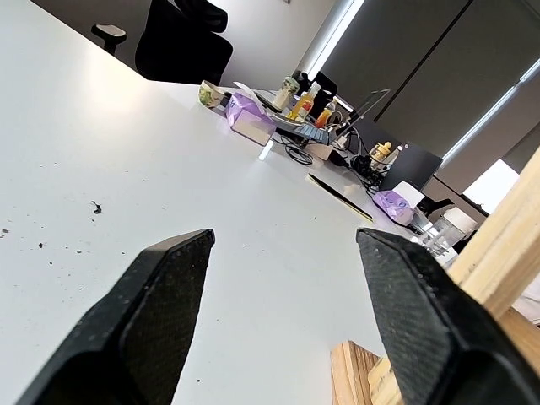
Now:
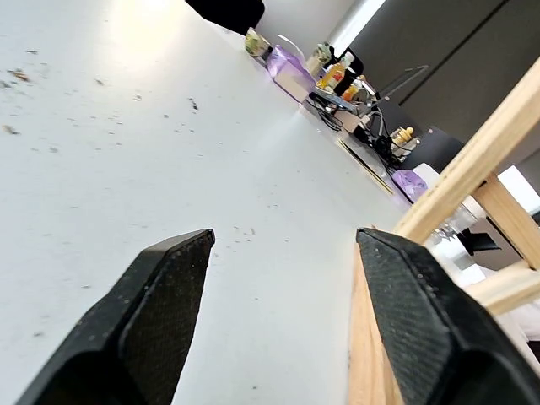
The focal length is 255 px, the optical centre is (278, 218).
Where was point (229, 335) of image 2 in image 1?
out of view
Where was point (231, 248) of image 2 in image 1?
out of view
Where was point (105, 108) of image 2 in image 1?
out of view
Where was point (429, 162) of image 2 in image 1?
[408, 179]
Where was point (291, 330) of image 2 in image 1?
out of view
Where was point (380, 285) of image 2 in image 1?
on the gripper
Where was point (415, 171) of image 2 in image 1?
[395, 191]
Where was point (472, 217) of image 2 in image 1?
[460, 232]
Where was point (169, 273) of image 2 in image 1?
on the gripper
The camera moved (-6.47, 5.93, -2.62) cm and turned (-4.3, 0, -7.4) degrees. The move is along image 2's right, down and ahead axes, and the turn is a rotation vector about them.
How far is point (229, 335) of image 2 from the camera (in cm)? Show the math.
In image 1: out of view, so can't triangulate
Depth ≈ 12.0 cm
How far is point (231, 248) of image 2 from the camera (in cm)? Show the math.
In image 1: out of view, so can't triangulate
Depth ≈ 15.9 cm
